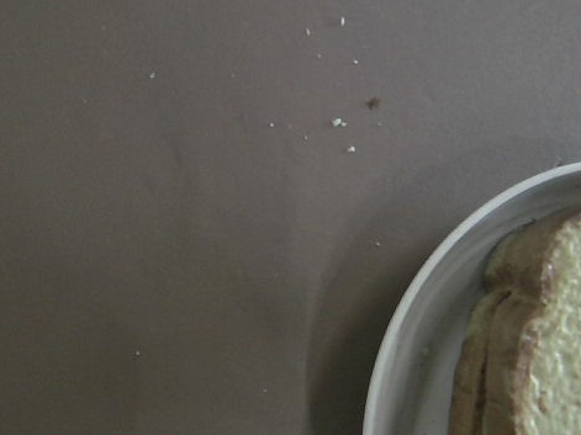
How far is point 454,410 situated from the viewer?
0.663 feet

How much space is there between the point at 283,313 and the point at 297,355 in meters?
0.016

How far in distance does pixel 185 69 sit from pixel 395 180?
0.284 feet

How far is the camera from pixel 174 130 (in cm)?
20.2

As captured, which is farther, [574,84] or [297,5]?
[574,84]

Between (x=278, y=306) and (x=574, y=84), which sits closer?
(x=278, y=306)

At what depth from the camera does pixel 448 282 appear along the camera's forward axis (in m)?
0.209

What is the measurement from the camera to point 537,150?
0.758ft

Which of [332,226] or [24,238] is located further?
[332,226]

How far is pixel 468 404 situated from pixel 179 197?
0.403ft

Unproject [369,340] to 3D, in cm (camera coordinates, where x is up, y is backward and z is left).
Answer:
(-4.6, -21.3, -3.0)

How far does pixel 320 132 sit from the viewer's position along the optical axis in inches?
8.37

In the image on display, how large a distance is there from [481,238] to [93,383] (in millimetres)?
146

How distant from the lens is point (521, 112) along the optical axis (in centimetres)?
23.0

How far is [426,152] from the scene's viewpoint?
221 mm

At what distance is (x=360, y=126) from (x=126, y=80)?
8.5 cm

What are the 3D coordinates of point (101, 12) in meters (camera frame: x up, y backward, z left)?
(0.070, -0.199, 0.064)

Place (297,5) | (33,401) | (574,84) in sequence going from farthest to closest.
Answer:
(574,84) → (297,5) → (33,401)

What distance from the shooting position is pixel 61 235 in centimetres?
19.3

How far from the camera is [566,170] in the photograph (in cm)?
20.0

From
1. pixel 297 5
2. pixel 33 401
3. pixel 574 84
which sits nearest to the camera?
pixel 33 401

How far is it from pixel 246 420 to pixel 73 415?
5.8 centimetres

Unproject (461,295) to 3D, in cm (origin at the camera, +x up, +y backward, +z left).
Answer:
(-2.9, -21.2, -6.4)
